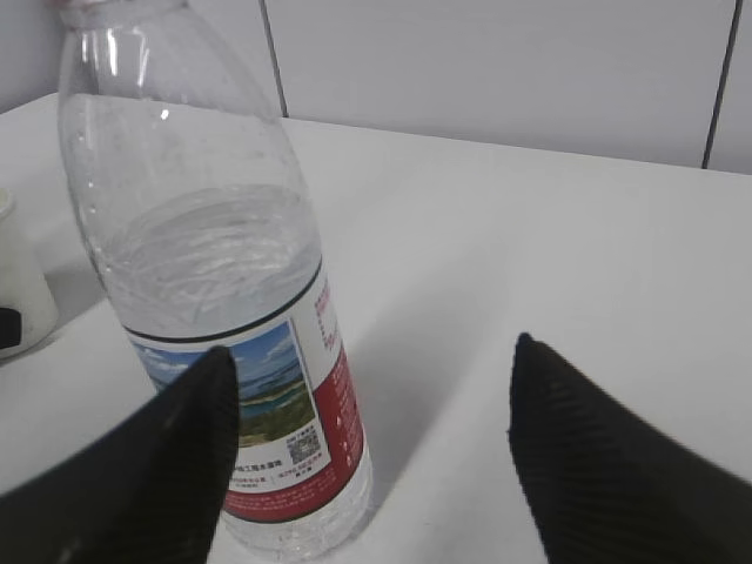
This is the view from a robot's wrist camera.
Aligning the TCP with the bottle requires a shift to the left.
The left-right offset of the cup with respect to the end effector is 211 millimeters to the left.
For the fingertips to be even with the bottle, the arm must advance 42 millimeters.
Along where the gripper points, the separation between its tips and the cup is 224 millimeters.
